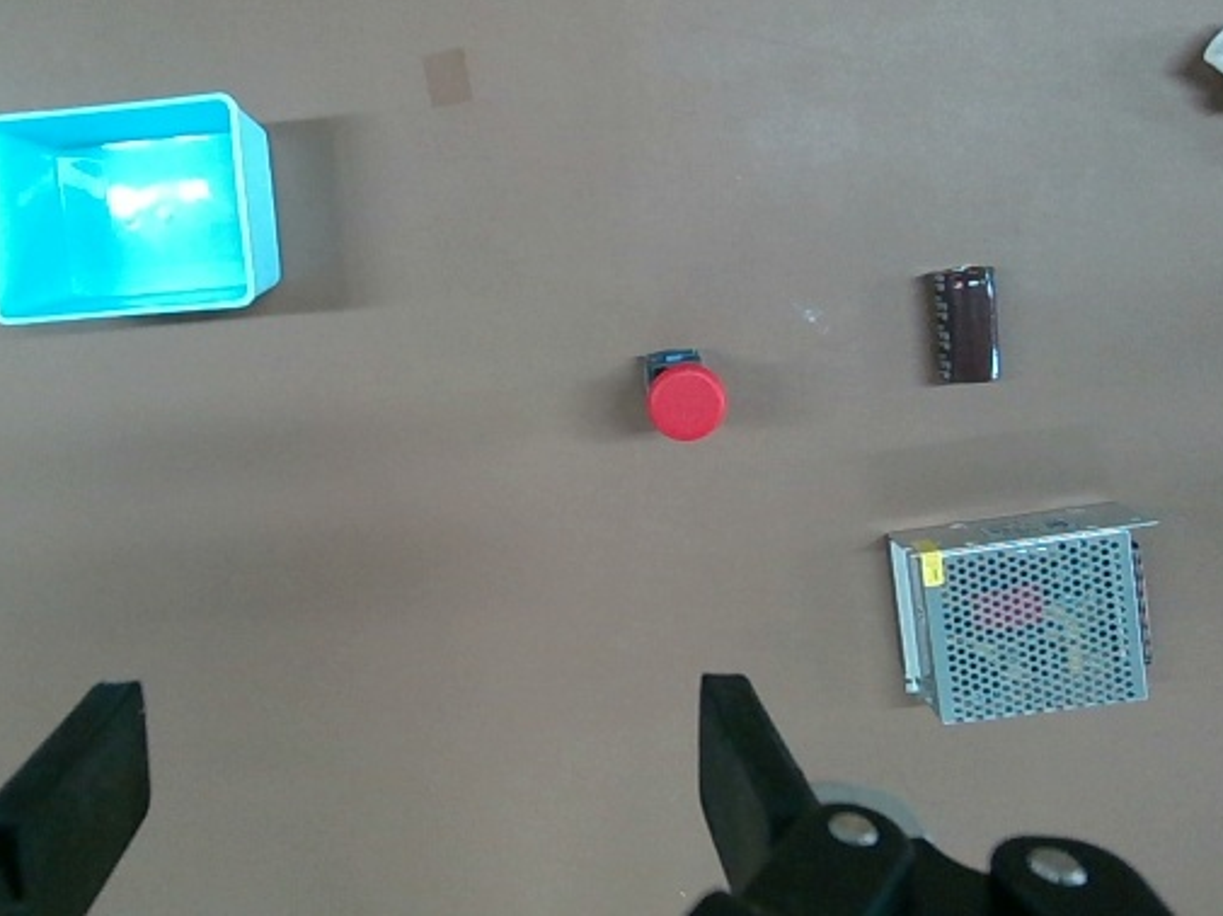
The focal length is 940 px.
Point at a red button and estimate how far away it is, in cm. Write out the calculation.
Pixel: (686, 396)
Edge pixels: (647, 402), (725, 402)
Apparent size = 725 - 647 = 78 px
Physical size: about 3.8 cm
Depth = focal length * physical size / apparent size = 940 * 3.8 / 78 = 45.8 cm
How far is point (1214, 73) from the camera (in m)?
0.50
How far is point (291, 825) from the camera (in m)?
0.59
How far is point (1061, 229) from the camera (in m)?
0.51
